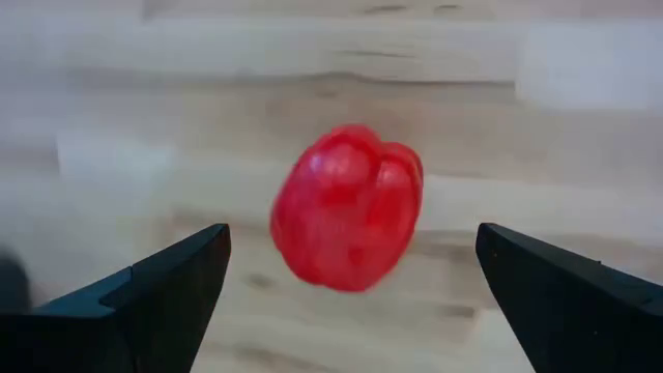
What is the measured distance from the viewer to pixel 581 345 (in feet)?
0.23

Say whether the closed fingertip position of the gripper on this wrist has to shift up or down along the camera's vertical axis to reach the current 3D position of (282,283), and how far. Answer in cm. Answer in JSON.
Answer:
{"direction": "down", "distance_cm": 5.5}

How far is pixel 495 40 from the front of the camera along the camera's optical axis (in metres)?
0.19

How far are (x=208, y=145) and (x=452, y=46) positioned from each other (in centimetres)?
17.3

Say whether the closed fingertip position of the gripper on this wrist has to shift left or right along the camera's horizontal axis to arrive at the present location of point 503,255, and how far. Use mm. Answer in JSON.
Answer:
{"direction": "right", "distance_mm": 37}

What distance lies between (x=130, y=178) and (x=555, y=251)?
0.28m

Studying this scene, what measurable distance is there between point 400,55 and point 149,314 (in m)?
0.19

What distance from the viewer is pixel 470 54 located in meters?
0.20

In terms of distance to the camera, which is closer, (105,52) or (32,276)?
(105,52)

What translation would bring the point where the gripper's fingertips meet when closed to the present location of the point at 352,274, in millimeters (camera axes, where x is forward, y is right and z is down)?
(60, 1, 25)

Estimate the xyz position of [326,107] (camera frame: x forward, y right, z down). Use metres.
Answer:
(0.218, -0.002, -0.052)

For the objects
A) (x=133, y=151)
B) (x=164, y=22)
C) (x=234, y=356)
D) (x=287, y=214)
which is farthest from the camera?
(x=234, y=356)

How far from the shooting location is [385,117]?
0.21 metres

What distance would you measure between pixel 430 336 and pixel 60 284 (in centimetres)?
33.1

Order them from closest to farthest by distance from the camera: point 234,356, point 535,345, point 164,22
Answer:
point 535,345 → point 164,22 → point 234,356

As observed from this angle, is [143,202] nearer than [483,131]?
No

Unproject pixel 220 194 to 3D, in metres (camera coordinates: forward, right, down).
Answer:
(0.250, -0.082, 0.005)

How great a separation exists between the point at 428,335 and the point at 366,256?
0.12m

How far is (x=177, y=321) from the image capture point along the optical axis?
77 mm

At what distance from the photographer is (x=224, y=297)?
0.899 feet

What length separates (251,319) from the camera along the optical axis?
274mm

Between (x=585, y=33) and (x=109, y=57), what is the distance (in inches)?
11.99

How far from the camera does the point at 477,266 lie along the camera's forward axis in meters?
0.23

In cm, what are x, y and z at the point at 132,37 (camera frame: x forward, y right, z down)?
(23.3, -13.8, -10.4)

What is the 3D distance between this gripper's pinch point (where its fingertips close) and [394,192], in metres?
0.06

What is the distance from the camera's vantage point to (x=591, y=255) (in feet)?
0.69

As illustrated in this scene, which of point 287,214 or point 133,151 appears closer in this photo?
point 287,214
